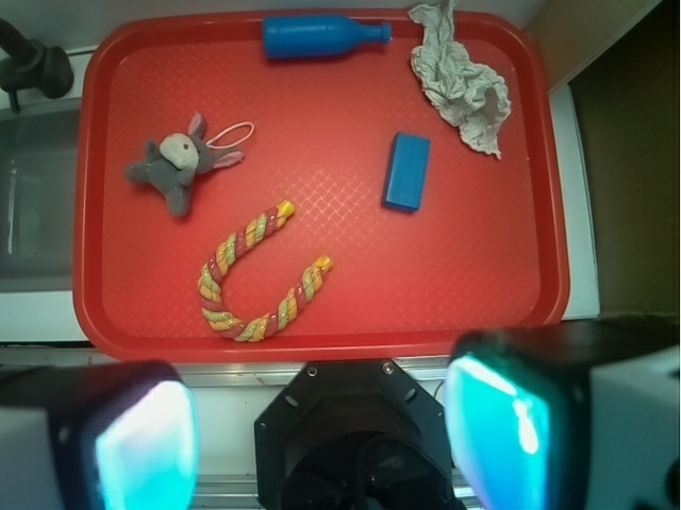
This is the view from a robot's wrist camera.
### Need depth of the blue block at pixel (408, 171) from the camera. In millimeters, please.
It's about 279 millimeters away.

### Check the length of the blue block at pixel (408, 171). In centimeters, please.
Probably 6 centimeters.

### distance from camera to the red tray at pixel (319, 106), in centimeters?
The red tray at pixel (319, 106) sits about 30 centimeters away.

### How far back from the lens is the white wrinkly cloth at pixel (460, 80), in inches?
Roughly 11 inches from the viewpoint.

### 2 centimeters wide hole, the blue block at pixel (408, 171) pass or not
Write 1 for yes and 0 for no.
0

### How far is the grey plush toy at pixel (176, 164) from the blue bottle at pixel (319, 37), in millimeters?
~157 millimeters

